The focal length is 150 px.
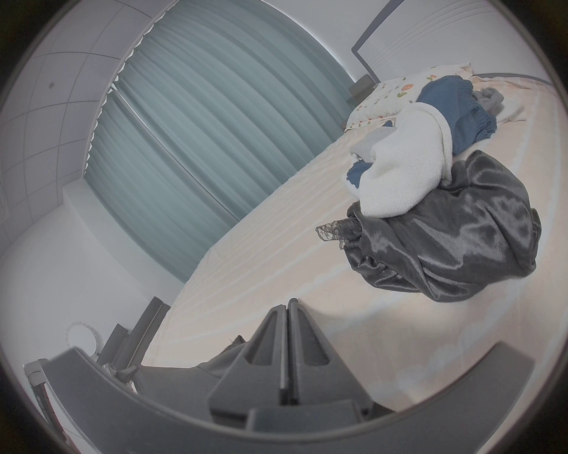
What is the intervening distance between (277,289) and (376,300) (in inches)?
7.06

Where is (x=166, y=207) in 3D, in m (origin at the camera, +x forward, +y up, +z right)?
(1.514, 0.233, -1.372)

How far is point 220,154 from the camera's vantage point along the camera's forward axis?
1279 millimetres

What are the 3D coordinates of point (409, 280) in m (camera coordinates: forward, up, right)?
(0.110, -0.048, 0.113)

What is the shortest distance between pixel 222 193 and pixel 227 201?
0.09 meters

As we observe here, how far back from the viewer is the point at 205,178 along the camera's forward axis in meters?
1.38

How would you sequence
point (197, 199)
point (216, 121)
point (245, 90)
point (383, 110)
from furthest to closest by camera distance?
1. point (197, 199)
2. point (216, 121)
3. point (245, 90)
4. point (383, 110)

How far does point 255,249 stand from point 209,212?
4.215 feet

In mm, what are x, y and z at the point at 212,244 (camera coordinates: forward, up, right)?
(1763, -211, -870)

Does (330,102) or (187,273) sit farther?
(187,273)

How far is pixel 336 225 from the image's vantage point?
17.4cm

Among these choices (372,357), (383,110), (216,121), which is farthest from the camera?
(216,121)

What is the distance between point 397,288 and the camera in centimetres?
12.7

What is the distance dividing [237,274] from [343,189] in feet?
1.30

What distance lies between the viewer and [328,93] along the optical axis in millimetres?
1070

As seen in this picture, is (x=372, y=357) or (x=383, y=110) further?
(x=383, y=110)

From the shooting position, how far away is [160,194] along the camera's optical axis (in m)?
1.44

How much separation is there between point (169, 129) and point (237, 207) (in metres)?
1.06

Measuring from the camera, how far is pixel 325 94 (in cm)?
107.2

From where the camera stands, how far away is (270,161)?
52.21 inches

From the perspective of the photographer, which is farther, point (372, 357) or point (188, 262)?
point (188, 262)

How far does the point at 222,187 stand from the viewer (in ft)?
4.70

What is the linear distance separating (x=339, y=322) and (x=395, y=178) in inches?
6.61
